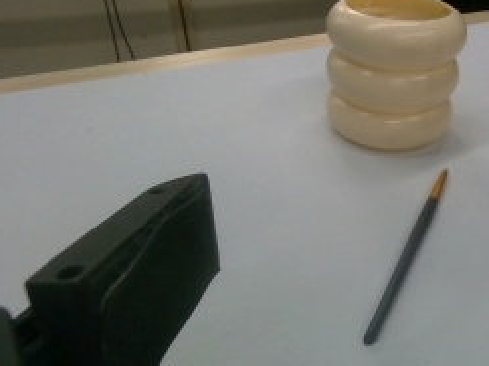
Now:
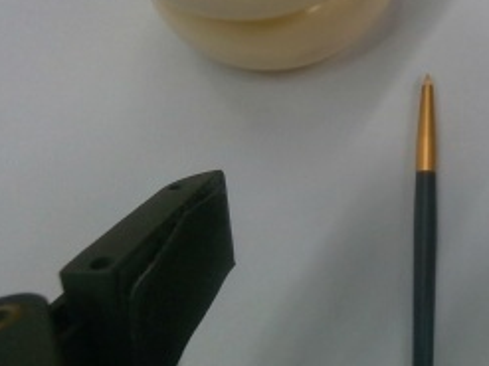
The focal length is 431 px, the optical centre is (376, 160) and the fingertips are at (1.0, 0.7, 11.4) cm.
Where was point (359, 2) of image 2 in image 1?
[422, 127]
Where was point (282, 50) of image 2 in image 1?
[377, 131]
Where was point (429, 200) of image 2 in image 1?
[428, 213]
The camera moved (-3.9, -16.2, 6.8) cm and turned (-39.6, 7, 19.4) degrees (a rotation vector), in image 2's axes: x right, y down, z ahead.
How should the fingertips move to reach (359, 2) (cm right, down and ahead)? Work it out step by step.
In image 1: (422, 127)
Lens distortion: small
Corrected for the turn = (422, 127) rotated by (39.6, -7, -19.4) degrees = (291, -258)
Disparity in y = -258 - 2 = -260 px
Pixels from centre = -258 - 160 = -418 px
Depth = (focal length * move down - pixels from centre * move ahead) / disparity = (431 * (-16.2) - (-418) * 6.8) / (-260) = (-6982.2 - (-2842.4)) / (-260) = -4139.8 / (-260) = 15.9 cm
Right of the camera = (x - centre x) * depth / focal length = (359 - 376) * 15.9 / 431 = -0.6 cm
Down from the camera = (y - centre y) * depth / focal length = (2 - 160) * 15.9 / 431 = -5.8 cm
From the fingertips = (right, down, depth) - fingertips = (-0.6, -5.8, 15.9) - (1.0, 0.7, 11.4) = (-1.6, -6.5, 4.5) cm
Between the fingers? no
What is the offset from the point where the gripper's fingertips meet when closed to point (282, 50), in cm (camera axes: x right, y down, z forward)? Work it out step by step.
In image 1: (377, 131)
Lens distortion: small
Corrected for the turn = (377, 131) rotated by (39.6, -7, -19.4) degrees = (235, -229)
Disparity in y = -229 - 50 = -279 px
Pixels from centre = -229 - 160 = -389 px
Depth = (focal length * move down - pixels from centre * move ahead) / disparity = (431 * (-16.2) - (-389) * 6.8) / (-279) = (-6982.2 - (-2645.2)) / (-279) = -4337 / (-279) = 15.5 cm
Right of the camera = (x - centre x) * depth / focal length = (282 - 376) * 15.5 / 431 = -3.4 cm
Down from the camera = (y - centre y) * depth / focal length = (50 - 160) * 15.5 / 431 = -4.0 cm
From the fingertips = (right, down, depth) - fingertips = (-3.4, -4.0, 15.5) - (1.0, 0.7, 11.4) = (-4.4, -4.7, 4.1) cm
Between the fingers? no
